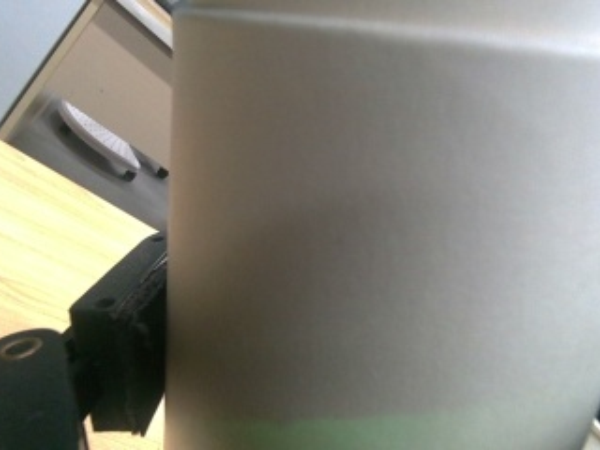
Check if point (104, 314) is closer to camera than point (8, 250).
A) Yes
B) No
A) Yes
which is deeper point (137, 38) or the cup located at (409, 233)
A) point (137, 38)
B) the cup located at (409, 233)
A) point (137, 38)
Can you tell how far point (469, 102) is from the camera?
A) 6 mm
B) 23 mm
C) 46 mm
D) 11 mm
C) 46 mm
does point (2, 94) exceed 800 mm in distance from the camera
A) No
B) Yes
B) Yes
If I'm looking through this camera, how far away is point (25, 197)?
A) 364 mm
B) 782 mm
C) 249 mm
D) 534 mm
A) 364 mm
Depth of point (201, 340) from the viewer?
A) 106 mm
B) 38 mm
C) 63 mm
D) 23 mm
C) 63 mm
